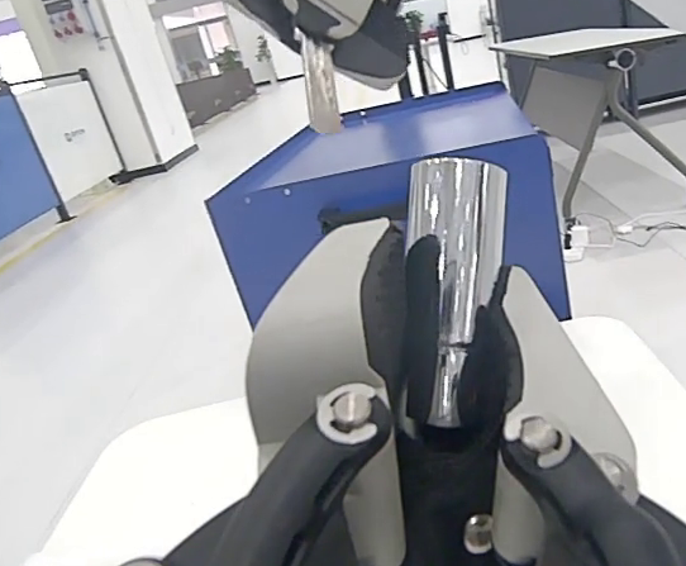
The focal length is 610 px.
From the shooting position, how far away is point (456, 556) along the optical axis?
10.7cm

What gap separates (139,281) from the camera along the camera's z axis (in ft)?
11.21

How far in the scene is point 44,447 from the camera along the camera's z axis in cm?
206.2

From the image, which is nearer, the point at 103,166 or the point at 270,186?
the point at 270,186

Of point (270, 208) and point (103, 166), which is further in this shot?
point (103, 166)

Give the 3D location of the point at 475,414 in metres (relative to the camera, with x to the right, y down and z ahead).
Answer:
(0.024, 0.024, 0.110)

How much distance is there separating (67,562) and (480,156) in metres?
0.55

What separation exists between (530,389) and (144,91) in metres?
6.59

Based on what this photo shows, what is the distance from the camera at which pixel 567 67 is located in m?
2.61

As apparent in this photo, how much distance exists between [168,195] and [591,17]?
145.82 inches

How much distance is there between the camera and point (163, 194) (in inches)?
218.85

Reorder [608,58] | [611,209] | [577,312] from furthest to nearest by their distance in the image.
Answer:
[611,209], [608,58], [577,312]

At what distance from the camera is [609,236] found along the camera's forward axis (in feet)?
7.89

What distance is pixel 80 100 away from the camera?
6034 mm

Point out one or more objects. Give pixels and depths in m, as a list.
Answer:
- lock (453, 285): 0.118 m
- key (325, 95): 0.154 m

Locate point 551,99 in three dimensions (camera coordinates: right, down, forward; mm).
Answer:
(995, -889, 2803)

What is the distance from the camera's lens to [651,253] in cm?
214.9

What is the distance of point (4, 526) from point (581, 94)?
249.4 cm
